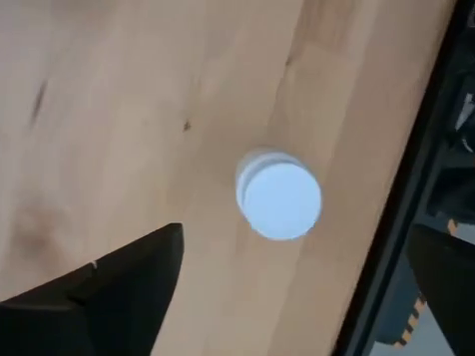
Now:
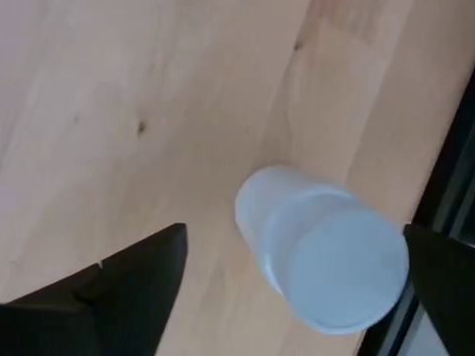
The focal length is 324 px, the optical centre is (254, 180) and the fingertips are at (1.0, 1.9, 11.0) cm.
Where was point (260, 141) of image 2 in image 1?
[266, 133]
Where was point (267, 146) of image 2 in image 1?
[271, 136]
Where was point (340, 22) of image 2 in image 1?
[320, 42]
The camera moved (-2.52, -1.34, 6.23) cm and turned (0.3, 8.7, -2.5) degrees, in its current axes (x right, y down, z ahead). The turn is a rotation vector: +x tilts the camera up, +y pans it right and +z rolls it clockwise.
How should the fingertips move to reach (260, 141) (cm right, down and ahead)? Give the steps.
Match in image 1: (266, 133)
Lens distortion: small
With the camera's turn undone = (266, 133) rotated by (-0.3, -8.7, 2.5) degrees = (219, 134)
Disparity in x = 219 - 260 = -41 px
Pixels from centre = 219 - 254 = -35 px
Depth = (focal length * move right - pixels from centre * move ahead) / disparity = (324 * (-2.52) - (-35) * 6.23) / (-41) = (-816.48 - (-218.05)) / (-41) = -598.43 / (-41) = 14.6 cm
Right of the camera = (x - centre x) * depth / focal length = (260 - 254) * 14.6 / 324 = 0.3 cm
Down from the camera = (y - centre y) * depth / focal length = (141 - 180) * 14.6 / 324 = -1.8 cm
From the fingertips = (right, down, depth) - fingertips = (0.3, -1.8, 14.6) - (1.0, 1.9, 11.0) = (-0.7, -3.7, 3.6) cm
Between the fingers? no
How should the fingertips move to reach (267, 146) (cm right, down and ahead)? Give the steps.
Match in image 1: (271, 136)
Lens distortion: small
With the camera's turn undone = (271, 136) rotated by (-0.3, -8.7, 2.5) degrees = (224, 137)
Disparity in x = 224 - 267 = -43 px
Pixels from centre = 224 - 254 = -30 px
Depth = (focal length * move right - pixels from centre * move ahead) / disparity = (324 * (-2.52) - (-30) * 6.23) / (-43) = (-816.48 - (-186.9)) / (-43) = -629.58 / (-43) = 14.6 cm
Right of the camera = (x - centre x) * depth / focal length = (267 - 254) * 14.6 / 324 = 0.6 cm
Down from the camera = (y - centre y) * depth / focal length = (146 - 180) * 14.6 / 324 = -1.5 cm
From the fingertips = (right, down, depth) - fingertips = (0.6, -1.5, 14.6) - (1.0, 1.9, 11.0) = (-0.4, -3.4, 3.6) cm
Between the fingers? no
